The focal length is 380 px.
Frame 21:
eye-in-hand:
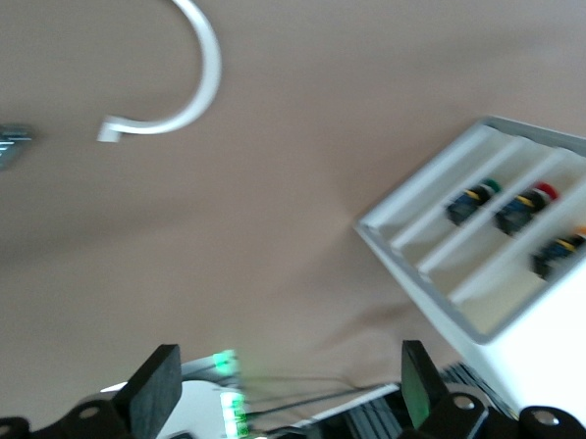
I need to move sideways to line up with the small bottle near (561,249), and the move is 291 millimeters to the right.
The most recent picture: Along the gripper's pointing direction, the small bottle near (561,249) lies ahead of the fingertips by 269 millimeters.
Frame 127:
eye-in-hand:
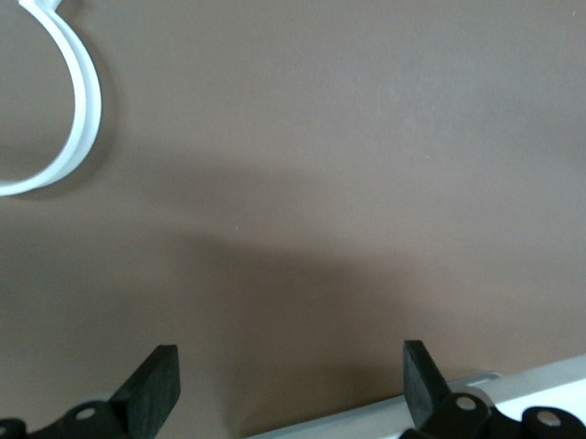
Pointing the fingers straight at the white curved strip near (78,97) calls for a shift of 171 millimeters to the left and 135 millimeters up.
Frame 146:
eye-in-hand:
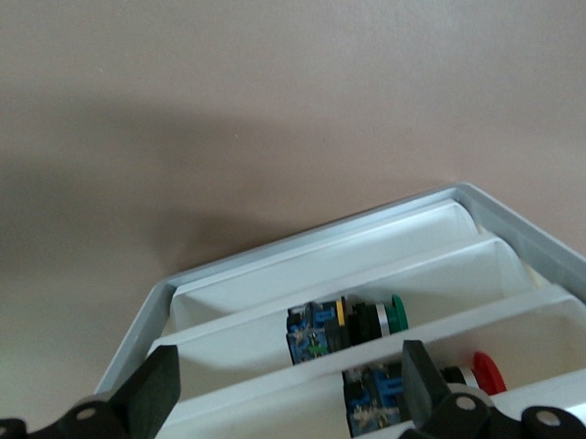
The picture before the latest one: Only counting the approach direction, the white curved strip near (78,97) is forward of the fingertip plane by 134 millimeters.
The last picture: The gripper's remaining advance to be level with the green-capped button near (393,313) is 77 millimeters.
